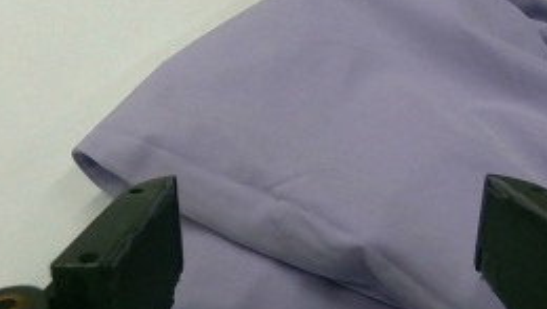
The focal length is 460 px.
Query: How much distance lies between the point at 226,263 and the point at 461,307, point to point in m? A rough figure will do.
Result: 0.07 metres
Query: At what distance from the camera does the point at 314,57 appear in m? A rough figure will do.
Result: 0.19 metres
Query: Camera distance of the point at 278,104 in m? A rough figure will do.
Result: 0.17 metres
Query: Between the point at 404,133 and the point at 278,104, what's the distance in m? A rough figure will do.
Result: 0.05 metres
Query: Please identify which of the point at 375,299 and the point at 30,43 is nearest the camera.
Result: the point at 375,299
